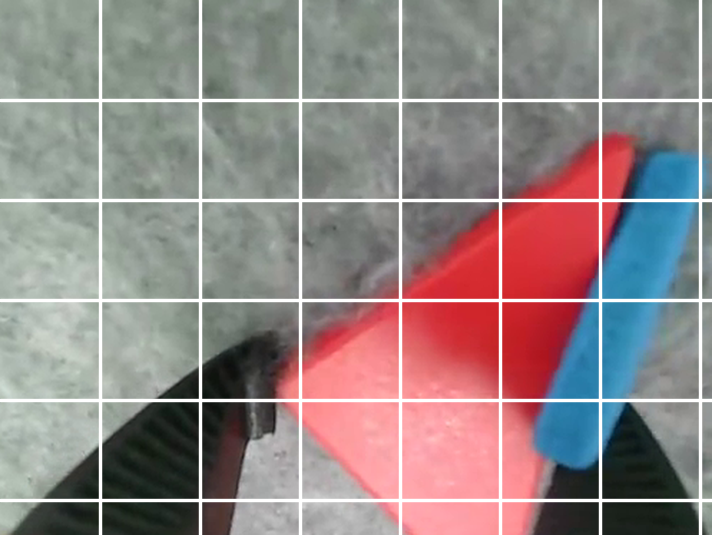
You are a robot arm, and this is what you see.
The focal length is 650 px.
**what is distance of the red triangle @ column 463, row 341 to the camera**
It's 11.2 cm away.

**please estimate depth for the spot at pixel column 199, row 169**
Roughly 10.5 cm.

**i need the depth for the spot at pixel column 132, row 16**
9.4 cm or so.

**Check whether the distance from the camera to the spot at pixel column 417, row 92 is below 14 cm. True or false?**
True.

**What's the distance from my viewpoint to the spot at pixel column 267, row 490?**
13.8 cm or so.

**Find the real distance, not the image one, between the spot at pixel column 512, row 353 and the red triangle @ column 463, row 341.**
Straight line: 0.8 cm.

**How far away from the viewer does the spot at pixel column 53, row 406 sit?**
I'd say 12.9 cm.

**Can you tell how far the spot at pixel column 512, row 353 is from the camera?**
About 11.2 cm.

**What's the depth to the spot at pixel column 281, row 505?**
Somewhere near 14.0 cm.

